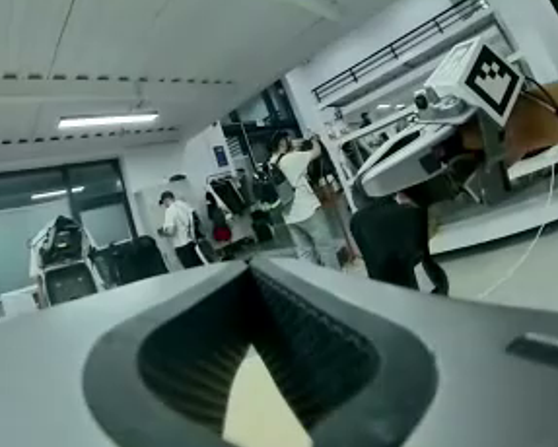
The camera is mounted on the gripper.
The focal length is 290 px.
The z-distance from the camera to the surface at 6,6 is 46.0 in.
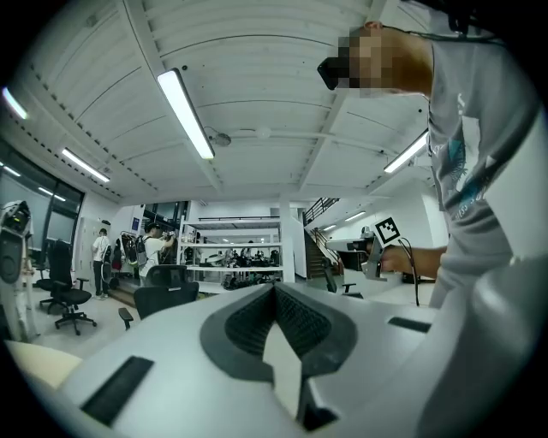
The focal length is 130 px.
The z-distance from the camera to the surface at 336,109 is 48.6 in.
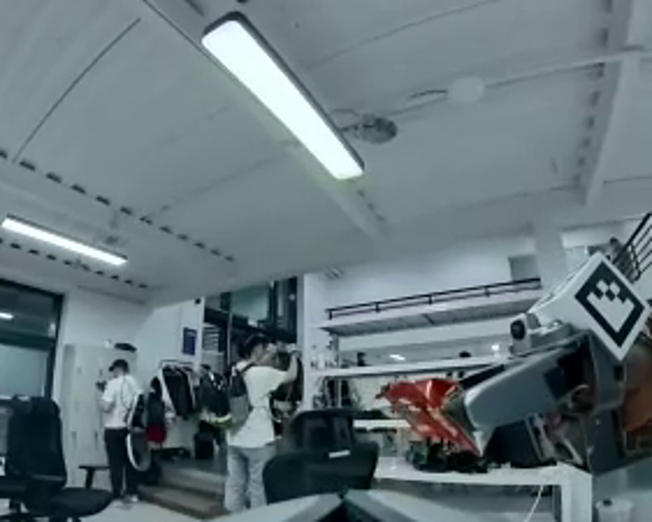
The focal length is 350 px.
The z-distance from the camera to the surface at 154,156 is 101.4 in.
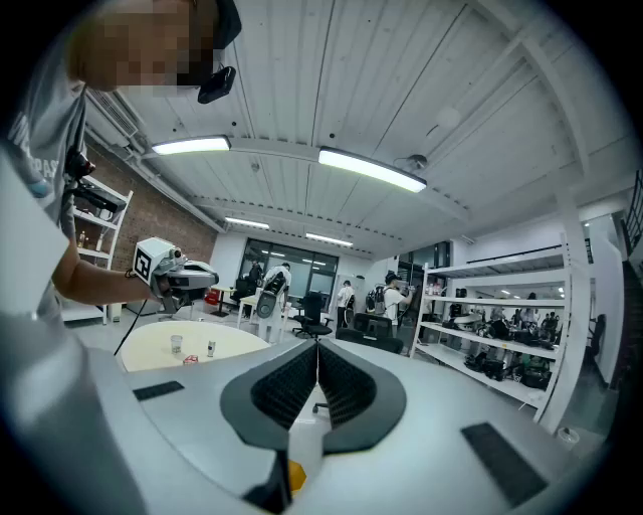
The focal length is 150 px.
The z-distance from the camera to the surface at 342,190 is 98.2 in.
